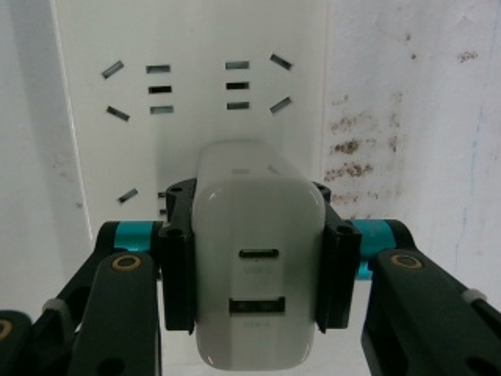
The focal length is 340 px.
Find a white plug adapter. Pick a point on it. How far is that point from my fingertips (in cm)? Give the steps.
Where the fingertips would meet: at (236, 207), depth ~ 11.2 cm
White plug adapter: at (259, 206), depth ~ 7.3 cm
Ahead = object depth - fingertip depth = 7.3 - 11.2 = -3.9 cm
Right of the fingertips ~ 0.2 cm
Down from the fingertips ~ -0.3 cm
Distance = sqrt(ahead**2 + right**2 + down**2) = sqrt((-3.9)**2 + 0.2**2 + (-0.3)**2) = 3.9 cm
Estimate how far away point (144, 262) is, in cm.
7.1
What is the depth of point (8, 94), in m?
0.134
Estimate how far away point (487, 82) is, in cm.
14.4
